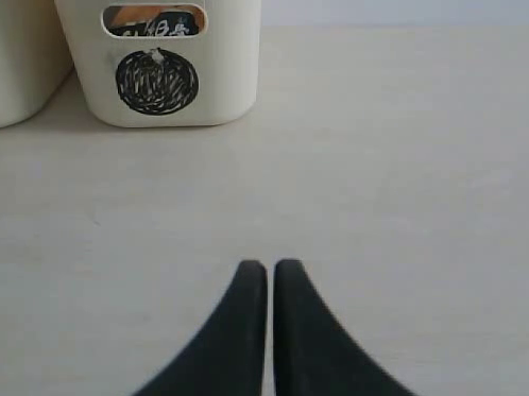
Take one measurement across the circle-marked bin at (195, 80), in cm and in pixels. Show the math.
Physical size ≈ 15.7 cm
Edges: (63, 25), (259, 25)
Size in the image = 259 - 63 = 196 px
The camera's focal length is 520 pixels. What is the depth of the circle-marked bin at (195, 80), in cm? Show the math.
Depth = focal length · physical size / size in the image = 520 · 15.7 / 196 = 41.7 cm
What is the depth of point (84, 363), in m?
0.289
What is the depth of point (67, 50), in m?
0.530
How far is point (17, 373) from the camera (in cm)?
28.4
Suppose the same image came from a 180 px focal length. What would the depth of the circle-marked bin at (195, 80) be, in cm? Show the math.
Depth = focal length · physical size / size in the image = 180 · 15.7 / 196 = 14.4 cm
